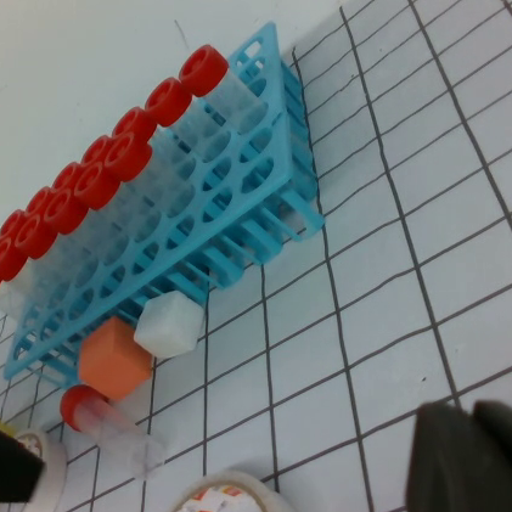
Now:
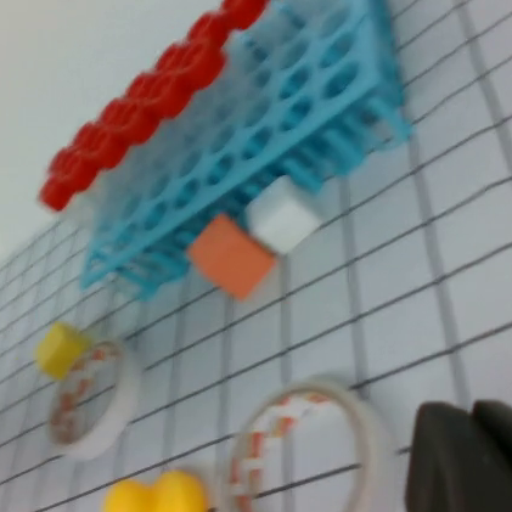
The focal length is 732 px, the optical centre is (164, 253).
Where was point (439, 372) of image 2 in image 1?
[348, 460]
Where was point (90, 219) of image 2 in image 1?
[19, 305]
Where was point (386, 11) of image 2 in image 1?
[302, 107]
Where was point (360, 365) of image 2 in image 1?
[275, 454]
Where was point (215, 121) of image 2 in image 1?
[140, 210]
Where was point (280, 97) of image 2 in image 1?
[202, 189]
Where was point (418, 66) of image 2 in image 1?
[331, 160]
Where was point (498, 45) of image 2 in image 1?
[402, 143]
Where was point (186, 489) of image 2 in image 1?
out of view
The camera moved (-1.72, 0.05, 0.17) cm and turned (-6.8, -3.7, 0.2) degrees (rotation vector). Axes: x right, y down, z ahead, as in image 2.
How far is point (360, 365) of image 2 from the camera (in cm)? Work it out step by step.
In image 1: (275, 454)
Lens distortion: small
Without the rotation = (275, 454) rotated by (6.8, 3.7, -0.2) degrees = (321, 364)
Disparity in x = 321 - 360 = -39 px
Pixels from centre = 321 - 164 = 157 px
Depth = (focal length × move right - pixels from centre × move ahead) / disparity = (732 × (-1.72) - 157 × 0.17) / (-39) = (-1259.04 - 26.69) / (-39) = -1285.73 / (-39) = 33.0 cm
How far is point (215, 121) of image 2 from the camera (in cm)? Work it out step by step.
In image 1: (140, 210)
Lens distortion: small
Without the rotation = (140, 210) rotated by (6.8, 3.7, -0.2) degrees = (187, 122)
Disparity in x = 187 - 215 = -28 px
Pixels from centre = 187 - 164 = 23 px
Depth = (focal length × move right - pixels from centre × move ahead) / disparity = (732 × (-1.72) - 23 × 0.17) / (-28) = (-1259.04 - 3.91) / (-28) = -1262.95 / (-28) = 45.1 cm
